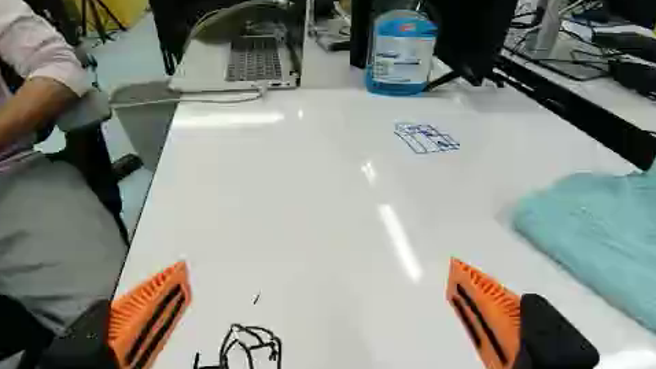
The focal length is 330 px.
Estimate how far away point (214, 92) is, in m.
0.545
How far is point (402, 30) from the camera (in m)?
0.505
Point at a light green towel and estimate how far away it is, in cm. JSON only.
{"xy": [652, 239], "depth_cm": 28.9}
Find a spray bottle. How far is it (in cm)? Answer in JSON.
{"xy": [405, 33], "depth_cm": 50.7}
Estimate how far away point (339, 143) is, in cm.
44.1
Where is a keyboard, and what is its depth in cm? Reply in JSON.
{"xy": [255, 62], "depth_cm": 63.7}
